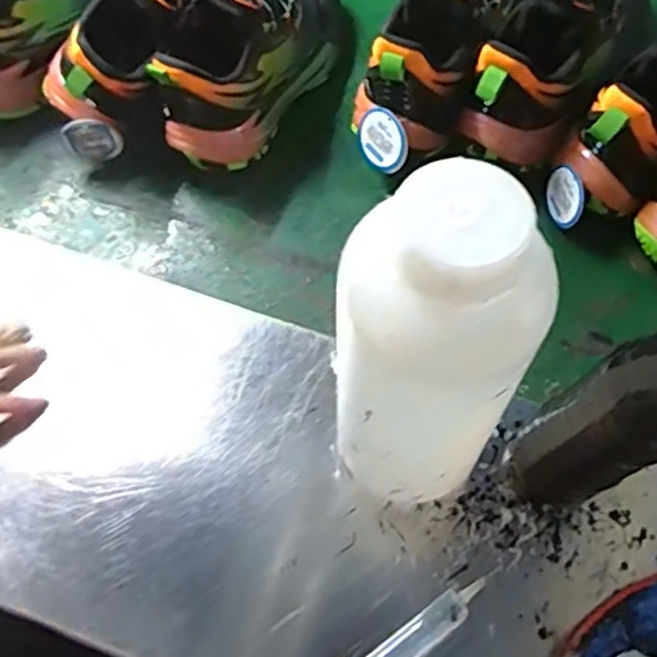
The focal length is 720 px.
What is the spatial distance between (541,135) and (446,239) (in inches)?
14.83

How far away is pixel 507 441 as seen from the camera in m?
0.48

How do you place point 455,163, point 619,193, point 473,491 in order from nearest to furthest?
point 455,163 → point 473,491 → point 619,193

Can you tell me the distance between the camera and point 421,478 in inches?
16.41

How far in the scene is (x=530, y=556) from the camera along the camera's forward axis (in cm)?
45.2

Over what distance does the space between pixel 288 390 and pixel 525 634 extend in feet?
0.69

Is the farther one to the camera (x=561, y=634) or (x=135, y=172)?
(x=135, y=172)

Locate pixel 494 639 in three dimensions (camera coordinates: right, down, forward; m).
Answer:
(0.097, 0.181, 0.429)

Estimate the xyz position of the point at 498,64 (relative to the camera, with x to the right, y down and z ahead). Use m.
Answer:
(0.126, -0.195, 0.523)

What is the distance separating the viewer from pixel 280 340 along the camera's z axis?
521 mm

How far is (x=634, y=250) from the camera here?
0.58 meters

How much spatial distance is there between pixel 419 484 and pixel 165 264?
27.5cm

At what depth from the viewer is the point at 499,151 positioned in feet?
1.94

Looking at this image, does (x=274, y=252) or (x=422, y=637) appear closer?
(x=422, y=637)

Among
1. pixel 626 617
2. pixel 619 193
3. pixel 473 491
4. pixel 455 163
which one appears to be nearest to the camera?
pixel 455 163

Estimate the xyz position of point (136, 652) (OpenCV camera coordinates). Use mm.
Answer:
(-111, 188, 431)

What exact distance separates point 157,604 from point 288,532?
87 millimetres

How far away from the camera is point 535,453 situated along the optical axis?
1.433ft

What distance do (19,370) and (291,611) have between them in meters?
0.25

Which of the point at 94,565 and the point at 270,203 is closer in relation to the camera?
the point at 94,565

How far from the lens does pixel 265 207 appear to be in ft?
2.01

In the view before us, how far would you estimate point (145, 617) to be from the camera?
439 millimetres

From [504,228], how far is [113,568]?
0.33 m
